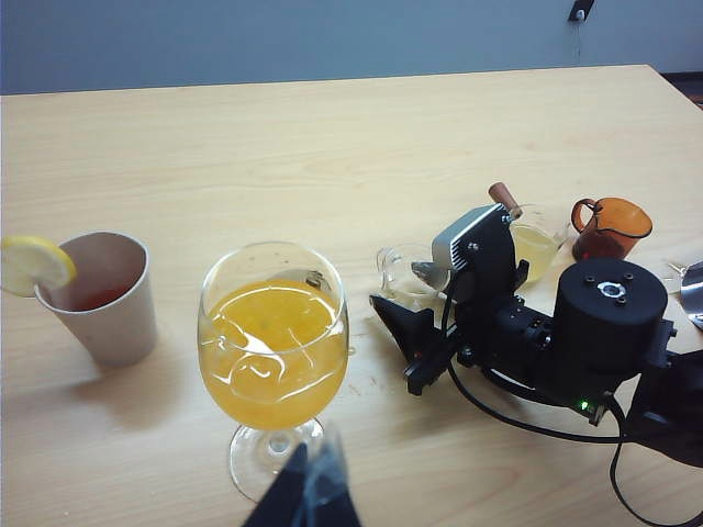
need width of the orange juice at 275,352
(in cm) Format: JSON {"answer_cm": 7.1}
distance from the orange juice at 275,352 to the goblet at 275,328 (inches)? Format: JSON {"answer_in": 0.9}
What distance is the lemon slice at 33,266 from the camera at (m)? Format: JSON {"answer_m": 0.338}
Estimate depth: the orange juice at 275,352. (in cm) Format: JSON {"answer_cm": 22.9}
